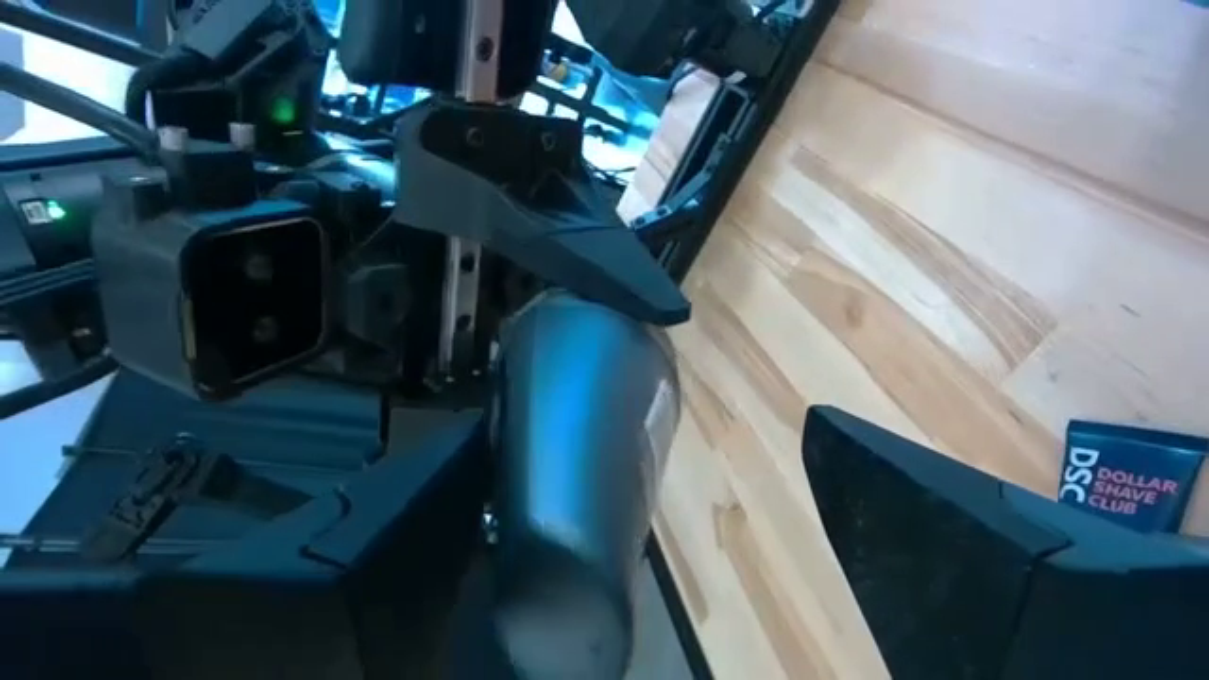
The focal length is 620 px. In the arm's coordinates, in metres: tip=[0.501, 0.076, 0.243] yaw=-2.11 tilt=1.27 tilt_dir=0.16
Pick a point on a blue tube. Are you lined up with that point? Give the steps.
Blue tube: at (1130, 469)
Going straight down, the gripper lands: right of the image
Gap right in the image ≈ -0.034 m
Gap up in the image ≈ 0.031 m
Image right, in the arm's axes = (cos(yaw), sin(yaw)) = (cos(-2.11), sin(-2.11)) = (-0.513, -0.858)
Image up, in the arm's axes = (-sin(yaw), cos(yaw)) = (0.858, -0.513)
Move = gap right × image right + gap up × image up = -0.034 × (-0.513, -0.858) + 0.031 × (0.858, -0.513) = (0.044, 0.013) m
Target = tip + move = (0.501, 0.076) + (0.044, 0.013) = (0.545, 0.089) m
Length of the move = √(0.044² + 0.013²) = 0.046 m
Lined up (within 0.02 m)? 0.046 ≥ 0.02, so no
